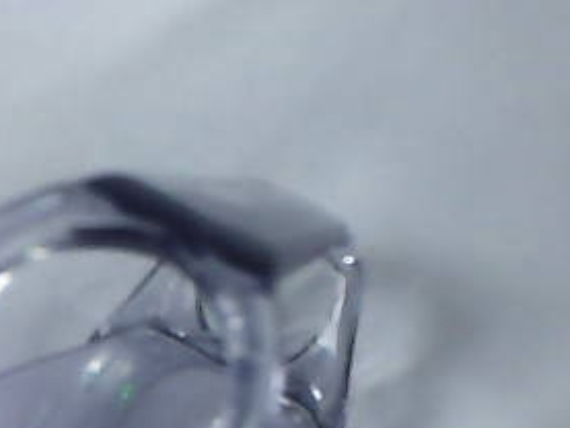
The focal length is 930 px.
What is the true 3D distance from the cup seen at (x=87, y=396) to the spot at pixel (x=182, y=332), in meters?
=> 0.02
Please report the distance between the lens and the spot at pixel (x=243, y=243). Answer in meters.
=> 0.16
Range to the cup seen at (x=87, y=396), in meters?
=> 0.17
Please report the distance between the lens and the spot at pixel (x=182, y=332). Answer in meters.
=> 0.16
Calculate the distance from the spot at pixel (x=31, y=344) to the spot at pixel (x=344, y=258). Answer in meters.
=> 0.06
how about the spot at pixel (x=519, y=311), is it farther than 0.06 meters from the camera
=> Yes.
